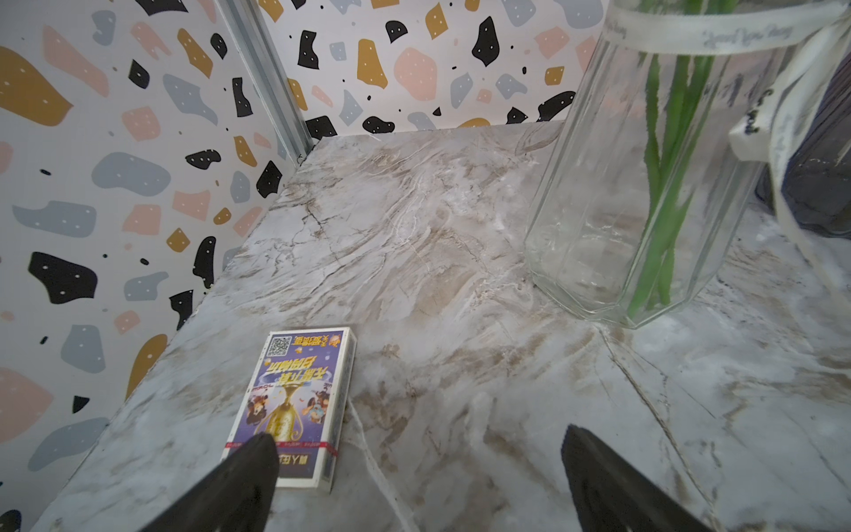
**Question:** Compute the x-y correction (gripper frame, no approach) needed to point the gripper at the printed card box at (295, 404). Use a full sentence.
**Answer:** The sideways and vertical offset from the gripper's axis to the printed card box at (295, 404) is 7.3 centimetres to the left and 5.4 centimetres down.

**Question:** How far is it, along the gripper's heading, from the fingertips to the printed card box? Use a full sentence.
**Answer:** Along the gripper's pointing direction, the printed card box lies ahead of the fingertips by 6.3 centimetres.

